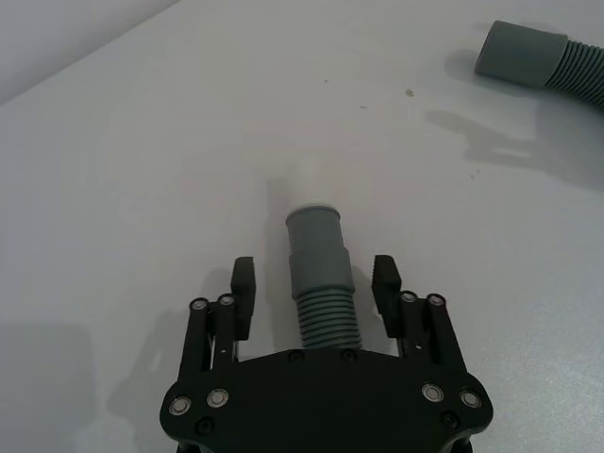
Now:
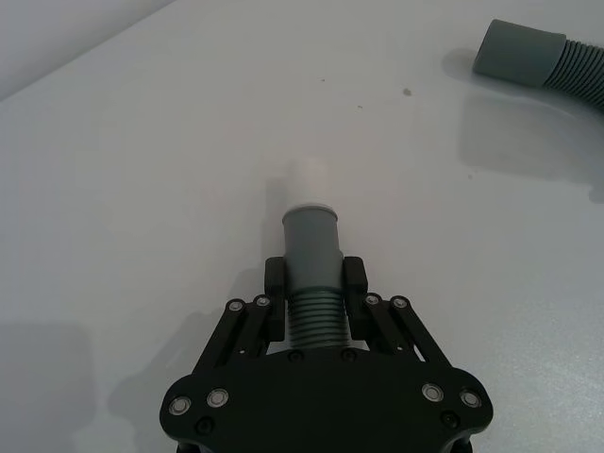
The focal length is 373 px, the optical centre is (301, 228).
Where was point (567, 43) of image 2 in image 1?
[569, 44]
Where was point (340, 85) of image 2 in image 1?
[342, 86]
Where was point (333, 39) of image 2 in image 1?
[335, 40]
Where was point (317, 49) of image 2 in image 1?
[319, 50]
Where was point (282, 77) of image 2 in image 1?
[285, 78]
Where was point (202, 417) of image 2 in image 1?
on the gripper
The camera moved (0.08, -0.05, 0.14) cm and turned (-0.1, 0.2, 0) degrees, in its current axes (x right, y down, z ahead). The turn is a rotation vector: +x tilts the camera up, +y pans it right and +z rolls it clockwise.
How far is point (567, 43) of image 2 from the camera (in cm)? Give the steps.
In image 1: (569, 44)
Lens distortion: small
With the camera's turn undone = (569, 44) rotated by (0.1, -0.2, 0) degrees = (567, 44)
Shift in y = 44 - 43 = 1 px, too small to triangulate
Estimated depth ~ 20.5 cm
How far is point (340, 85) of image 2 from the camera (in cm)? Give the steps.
In image 1: (342, 86)
Lens distortion: small
With the camera's turn undone = (342, 86) rotated by (0.1, -0.2, 0) degrees = (341, 85)
Shift in x = 341 - 340 = 1 px, too small to triangulate
Estimated depth ~ 20.8 cm
